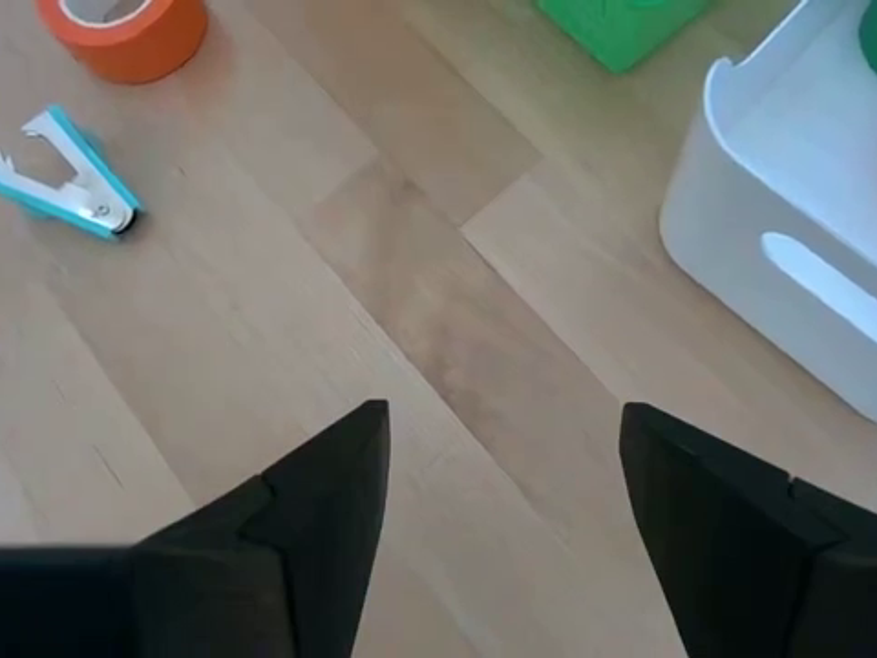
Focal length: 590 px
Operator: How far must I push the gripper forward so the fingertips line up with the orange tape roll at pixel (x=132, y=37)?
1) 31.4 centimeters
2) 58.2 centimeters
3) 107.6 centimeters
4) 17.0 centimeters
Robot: 4)
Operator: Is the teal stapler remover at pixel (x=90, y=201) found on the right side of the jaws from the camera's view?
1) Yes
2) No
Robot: 2)
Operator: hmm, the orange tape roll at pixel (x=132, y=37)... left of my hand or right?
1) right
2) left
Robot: 2)
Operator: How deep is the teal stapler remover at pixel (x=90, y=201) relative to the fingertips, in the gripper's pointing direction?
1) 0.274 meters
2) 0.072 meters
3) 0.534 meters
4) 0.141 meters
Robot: 4)
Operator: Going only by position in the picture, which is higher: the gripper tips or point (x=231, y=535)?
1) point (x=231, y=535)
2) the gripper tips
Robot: 2)
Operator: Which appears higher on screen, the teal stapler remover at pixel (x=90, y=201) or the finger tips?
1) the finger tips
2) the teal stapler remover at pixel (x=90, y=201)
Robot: 2)
